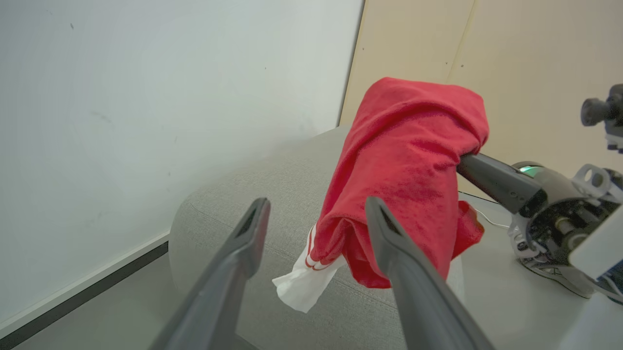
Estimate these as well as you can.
Input: how far away is the seat at <233, 189> from the camera in this shot
No need to be exact.
Output: about 48 cm
Input: how far away is the clothing at <409, 160> from the camera in this shot
No need to be exact.
Output: about 16 cm
Input: how far away is the spot at pixel <529, 121> from the camera in this shot
No need to be exact.
Output: about 104 cm
Input: how far away is the spot at pixel <421, 186> from the camera in this shot
No need to be exact.
Output: about 15 cm
